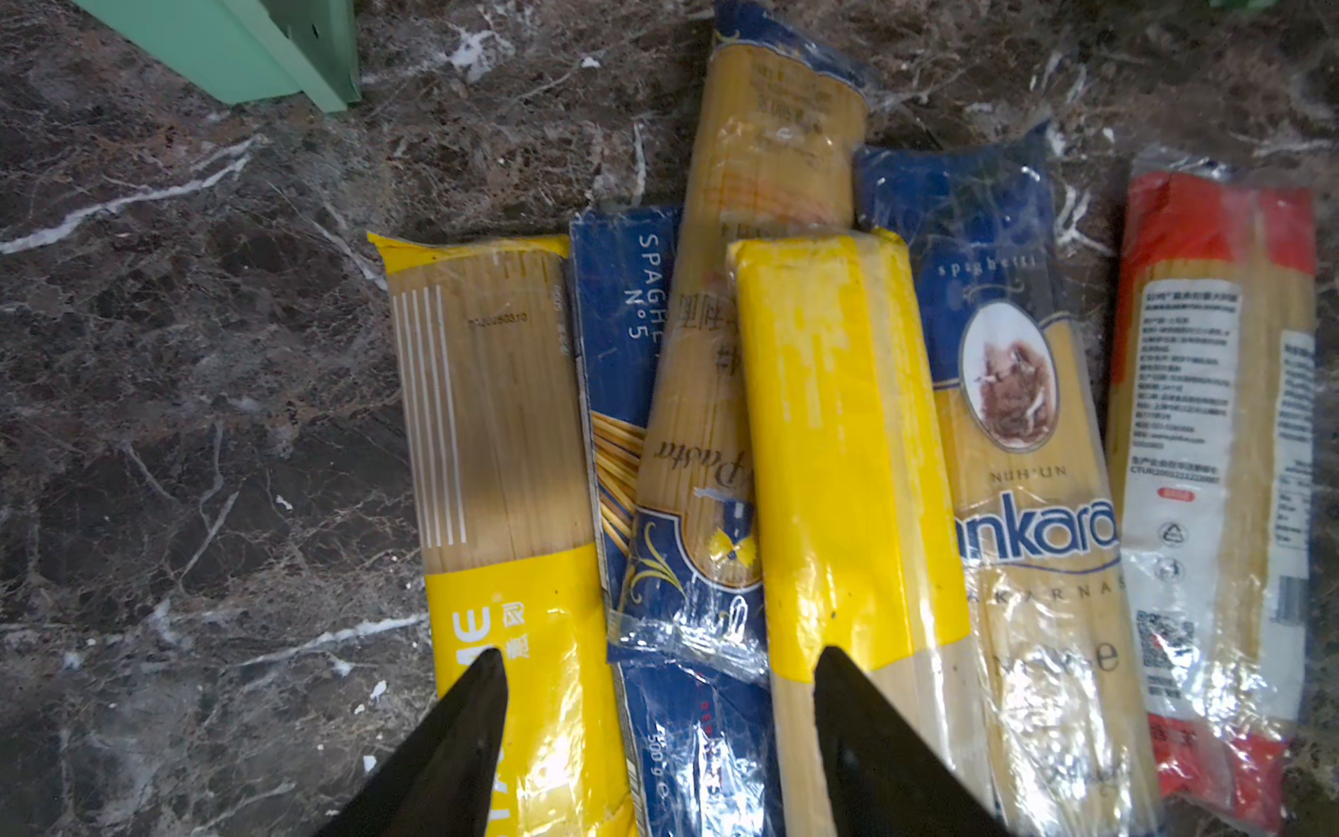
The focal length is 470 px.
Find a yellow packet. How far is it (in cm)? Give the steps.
Location: (508, 448)
Edge pixels: (420, 545), (591, 525)
Size in pixels = sqrt((591 - 420)^2 + (545 - 525)^2) = 172 px
True size: about 7.4 cm
Depth = focal length * true size / size in pixels = 470 * 7.4 / 172 = 20.2 cm
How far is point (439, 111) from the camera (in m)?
0.250
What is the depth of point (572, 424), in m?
0.215
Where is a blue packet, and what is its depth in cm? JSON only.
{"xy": [689, 747], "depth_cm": 19.2}
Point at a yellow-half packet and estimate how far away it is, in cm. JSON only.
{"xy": [834, 434], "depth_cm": 16.1}
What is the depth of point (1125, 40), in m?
0.266
